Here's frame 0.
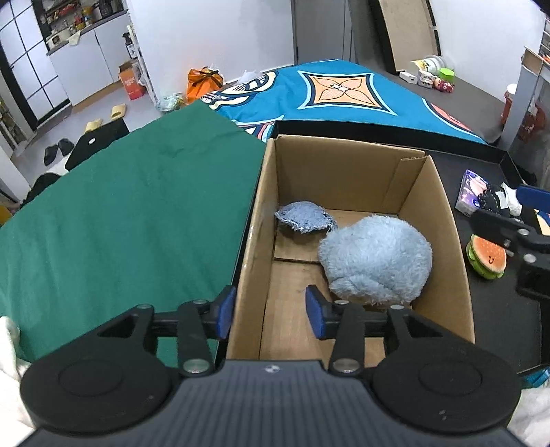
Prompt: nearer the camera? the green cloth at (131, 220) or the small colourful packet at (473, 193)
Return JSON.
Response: {"estimate": "small colourful packet"}

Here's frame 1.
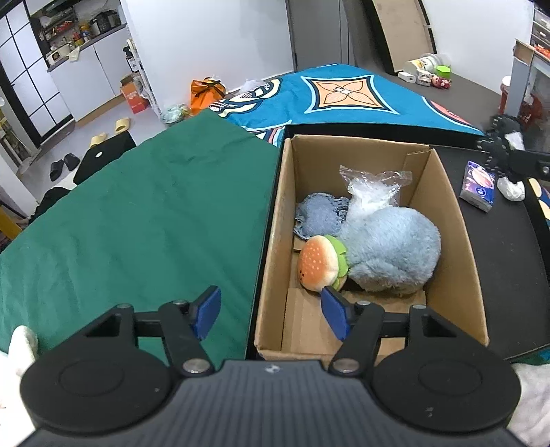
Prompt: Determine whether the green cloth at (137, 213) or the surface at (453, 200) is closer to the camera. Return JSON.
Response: {"estimate": "surface at (453, 200)"}

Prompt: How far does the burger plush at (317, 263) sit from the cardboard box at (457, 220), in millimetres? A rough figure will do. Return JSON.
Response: {"estimate_mm": 125}

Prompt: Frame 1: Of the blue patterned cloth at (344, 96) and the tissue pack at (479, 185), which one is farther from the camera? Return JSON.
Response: {"estimate": "blue patterned cloth"}

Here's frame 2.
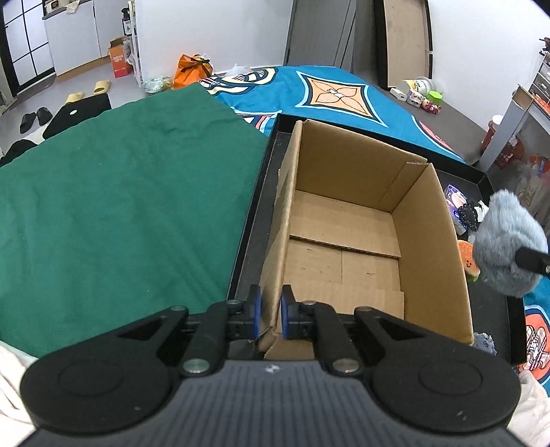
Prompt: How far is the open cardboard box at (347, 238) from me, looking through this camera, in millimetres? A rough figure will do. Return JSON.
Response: {"estimate_mm": 251}

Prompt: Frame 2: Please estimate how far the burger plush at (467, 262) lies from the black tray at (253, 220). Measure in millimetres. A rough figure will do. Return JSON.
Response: {"estimate_mm": 268}

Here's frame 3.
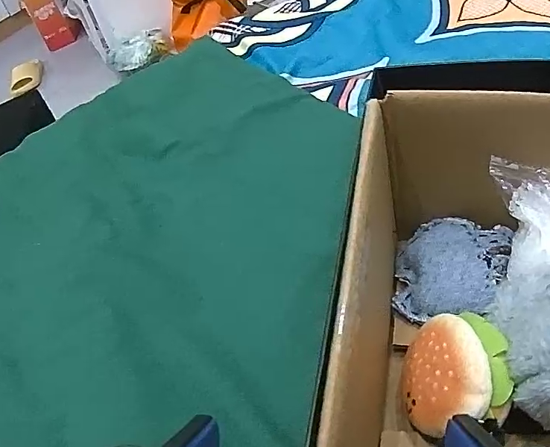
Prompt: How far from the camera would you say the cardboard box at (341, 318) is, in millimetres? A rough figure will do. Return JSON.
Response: {"estimate_mm": 163}

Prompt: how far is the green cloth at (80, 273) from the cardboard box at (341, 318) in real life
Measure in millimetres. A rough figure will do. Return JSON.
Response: {"estimate_mm": 259}

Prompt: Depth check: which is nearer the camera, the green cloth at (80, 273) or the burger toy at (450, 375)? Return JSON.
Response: {"estimate": "burger toy"}

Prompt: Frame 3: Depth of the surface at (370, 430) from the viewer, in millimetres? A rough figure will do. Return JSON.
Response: {"estimate_mm": 194}

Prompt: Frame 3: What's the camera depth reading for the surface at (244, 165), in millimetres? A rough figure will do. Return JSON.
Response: {"estimate_mm": 399}

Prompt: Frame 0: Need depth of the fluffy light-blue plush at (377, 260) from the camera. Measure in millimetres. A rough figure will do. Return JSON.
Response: {"estimate_mm": 162}

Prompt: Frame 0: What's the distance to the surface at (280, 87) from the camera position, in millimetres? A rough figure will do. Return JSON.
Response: {"estimate_mm": 471}

